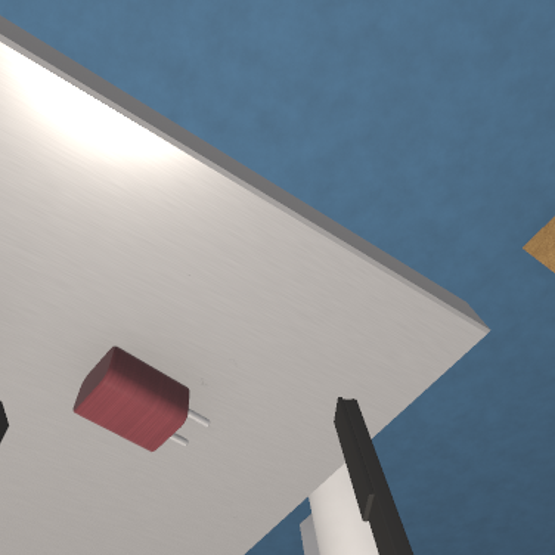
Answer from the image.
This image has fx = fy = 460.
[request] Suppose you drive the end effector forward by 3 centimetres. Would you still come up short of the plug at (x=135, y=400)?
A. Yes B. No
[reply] A
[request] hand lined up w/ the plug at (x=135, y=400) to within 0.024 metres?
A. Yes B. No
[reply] B
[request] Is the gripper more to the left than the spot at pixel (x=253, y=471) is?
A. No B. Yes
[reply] B
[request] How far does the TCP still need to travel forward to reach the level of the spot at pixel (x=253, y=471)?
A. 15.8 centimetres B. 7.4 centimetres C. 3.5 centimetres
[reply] B
